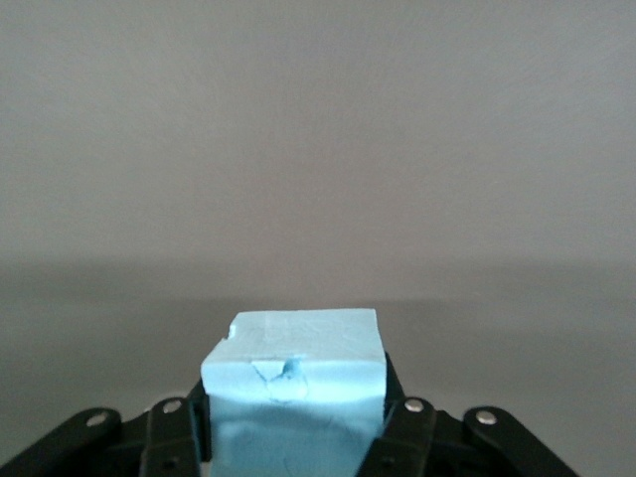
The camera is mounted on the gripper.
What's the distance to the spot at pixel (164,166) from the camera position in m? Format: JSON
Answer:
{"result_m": 0.286}
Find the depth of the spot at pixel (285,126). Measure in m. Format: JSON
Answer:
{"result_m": 0.281}
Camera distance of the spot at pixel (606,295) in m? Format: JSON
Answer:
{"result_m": 0.301}
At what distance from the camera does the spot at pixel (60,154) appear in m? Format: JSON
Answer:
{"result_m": 0.285}
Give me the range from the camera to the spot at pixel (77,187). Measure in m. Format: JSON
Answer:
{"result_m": 0.289}
